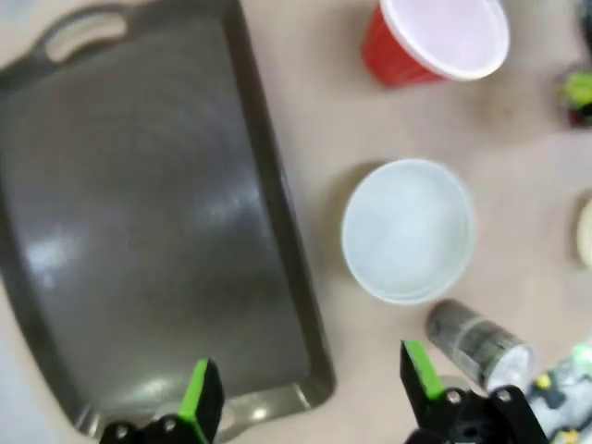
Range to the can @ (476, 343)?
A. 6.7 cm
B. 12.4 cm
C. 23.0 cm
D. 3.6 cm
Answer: C
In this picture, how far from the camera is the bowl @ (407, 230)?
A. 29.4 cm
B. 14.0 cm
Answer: A
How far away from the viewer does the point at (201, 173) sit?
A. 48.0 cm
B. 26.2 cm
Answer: B
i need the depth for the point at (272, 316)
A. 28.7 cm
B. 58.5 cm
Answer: A
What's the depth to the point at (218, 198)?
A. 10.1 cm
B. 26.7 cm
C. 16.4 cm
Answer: B
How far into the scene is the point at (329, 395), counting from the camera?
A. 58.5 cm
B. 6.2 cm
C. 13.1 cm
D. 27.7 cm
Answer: D
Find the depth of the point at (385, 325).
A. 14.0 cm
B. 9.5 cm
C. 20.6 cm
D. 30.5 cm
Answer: D
